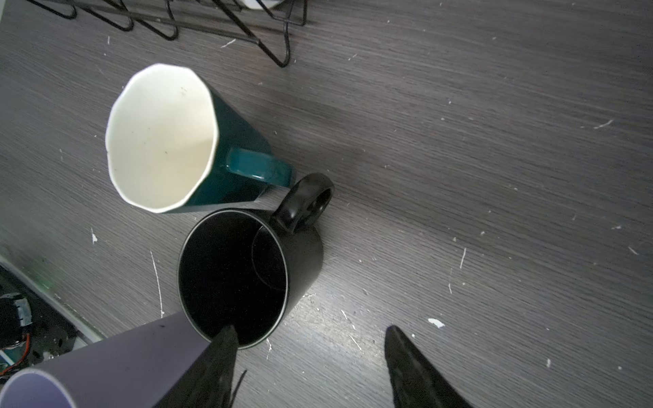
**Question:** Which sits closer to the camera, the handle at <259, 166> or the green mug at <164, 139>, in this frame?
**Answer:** handle

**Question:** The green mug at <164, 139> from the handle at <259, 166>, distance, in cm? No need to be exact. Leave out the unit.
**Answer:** 9

